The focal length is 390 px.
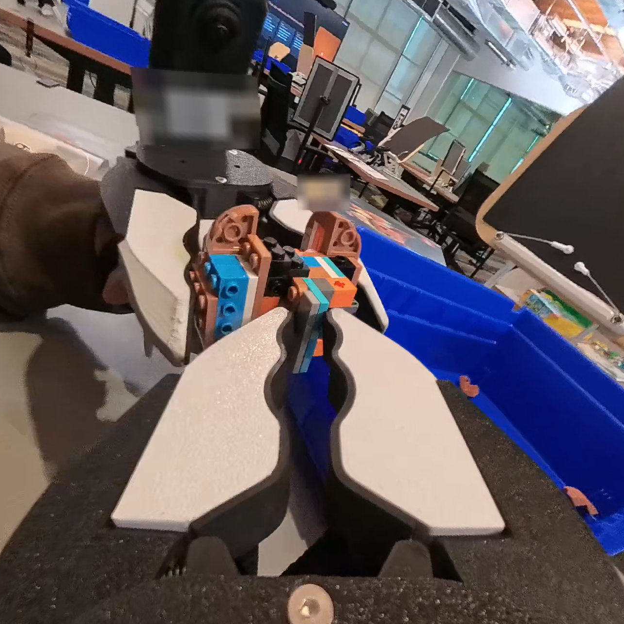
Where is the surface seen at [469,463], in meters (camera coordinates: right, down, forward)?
(0.030, 0.029, 0.073)

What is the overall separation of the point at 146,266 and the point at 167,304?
19mm

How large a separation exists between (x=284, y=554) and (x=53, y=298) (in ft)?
0.704

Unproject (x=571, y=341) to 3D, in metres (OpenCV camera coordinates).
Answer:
(0.347, 0.043, 0.521)

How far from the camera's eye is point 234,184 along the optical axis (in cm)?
20.4

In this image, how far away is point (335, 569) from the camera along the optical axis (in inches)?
8.03

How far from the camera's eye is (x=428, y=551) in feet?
0.190

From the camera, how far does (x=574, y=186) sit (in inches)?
21.63

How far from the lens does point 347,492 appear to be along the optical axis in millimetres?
68

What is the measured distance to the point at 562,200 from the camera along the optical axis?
555 mm

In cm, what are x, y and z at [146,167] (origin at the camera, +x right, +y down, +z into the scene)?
(-7.8, -6.6, 18.8)

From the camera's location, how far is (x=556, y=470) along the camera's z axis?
1.224ft

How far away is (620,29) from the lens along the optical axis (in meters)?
3.770

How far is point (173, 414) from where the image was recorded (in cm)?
8.2
